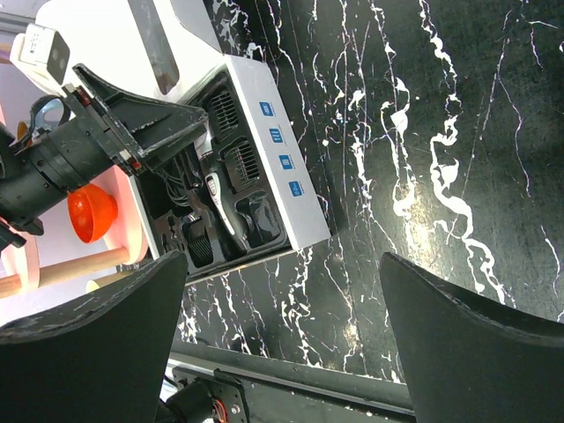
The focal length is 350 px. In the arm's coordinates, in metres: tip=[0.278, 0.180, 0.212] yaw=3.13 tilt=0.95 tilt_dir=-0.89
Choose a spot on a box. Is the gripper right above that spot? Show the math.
Box: pixel (282, 159)
Going straight down, the gripper lands at: (438, 204)
Offset right in the picture ≈ -0.141 m
Offset up in the picture ≈ 0.037 m
Picture right, in the arm's axes = (cos(yaw), sin(yaw)) = (cos(3.13), sin(3.13)) = (-1.000, 0.012)
Picture up, in the arm's axes = (-sin(yaw), cos(yaw)) = (-0.012, -1.000)
Move = offset right · picture right + offset up · picture up = -0.141 · (-1.000, 0.012) + 0.037 · (-0.012, -1.000) = (0.141, -0.039) m
Goal = tip + move = (0.278, 0.180) + (0.141, -0.039) = (0.419, 0.141) m
Length of the move = √(0.141² + (-0.039)²) = 0.146 m
Lined up (within 0.02 m)? 0.146 ≥ 0.02, so no
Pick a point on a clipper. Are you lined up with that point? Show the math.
Clipper: pixel (220, 201)
Going straight down, the gripper lands at: (438, 204)
Offset right in the picture ≈ -0.224 m
Offset up in the picture ≈ -0.012 m
Picture right, in the arm's axes = (cos(yaw), sin(yaw)) = (cos(3.13), sin(3.13)) = (-1.000, 0.012)
Picture up, in the arm's axes = (-sin(yaw), cos(yaw)) = (-0.012, -1.000)
Move = offset right · picture right + offset up · picture up = -0.224 · (-1.000, 0.012) + (-0.012) · (-0.012, -1.000) = (0.224, 0.009) m
Goal = tip + move = (0.278, 0.180) + (0.224, 0.009) = (0.502, 0.189) m
Length of the move = √(0.224² + 0.009²) = 0.224 m
Lined up (within 0.02 m)? 0.224 ≥ 0.02, so no
